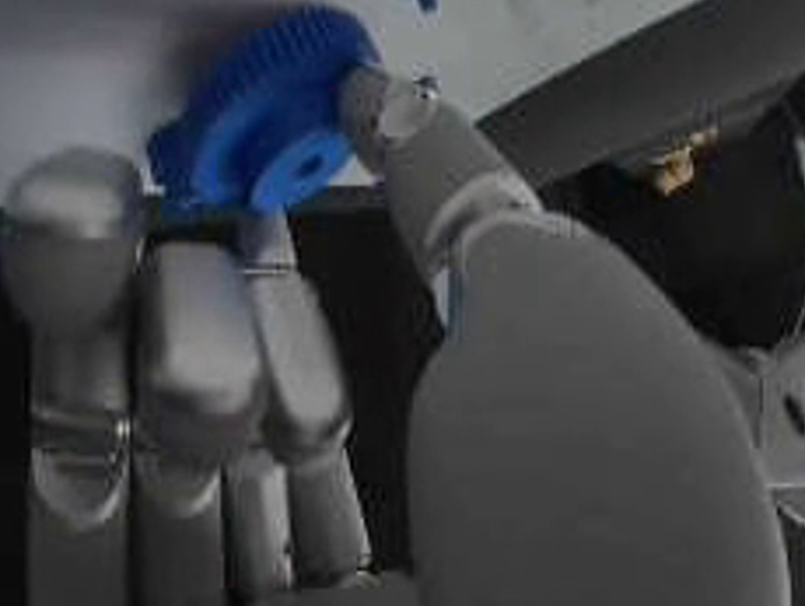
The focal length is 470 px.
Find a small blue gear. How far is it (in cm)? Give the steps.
Position in the image: (260, 131)
Edges: (217, 63), (330, 176)
Span in pixels = √((330 − 217)² + (176 − 63)²) = 160 px
Real span ≈ 4.2 cm
Depth = focal length × real span / span in pixels = 470 × 4.2 / 160 = 12.3 cm
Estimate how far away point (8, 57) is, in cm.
7.8
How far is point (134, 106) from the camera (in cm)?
11.8
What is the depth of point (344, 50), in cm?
11.2
